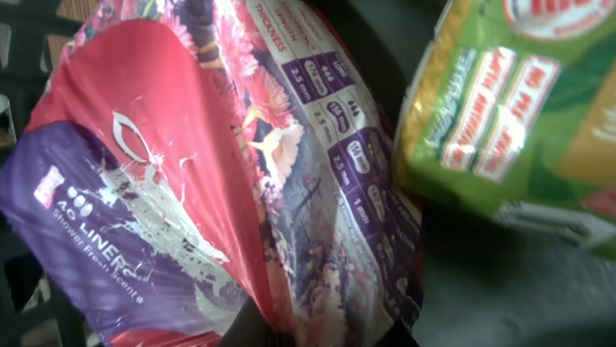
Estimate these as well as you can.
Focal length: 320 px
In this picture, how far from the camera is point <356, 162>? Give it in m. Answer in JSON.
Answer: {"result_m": 0.066}
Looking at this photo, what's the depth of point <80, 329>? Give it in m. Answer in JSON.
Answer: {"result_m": 0.158}
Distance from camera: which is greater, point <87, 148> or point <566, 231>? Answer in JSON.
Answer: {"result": "point <87, 148>"}
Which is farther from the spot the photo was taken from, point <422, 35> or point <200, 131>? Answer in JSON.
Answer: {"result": "point <422, 35>"}
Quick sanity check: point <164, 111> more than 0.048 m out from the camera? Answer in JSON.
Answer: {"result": true}
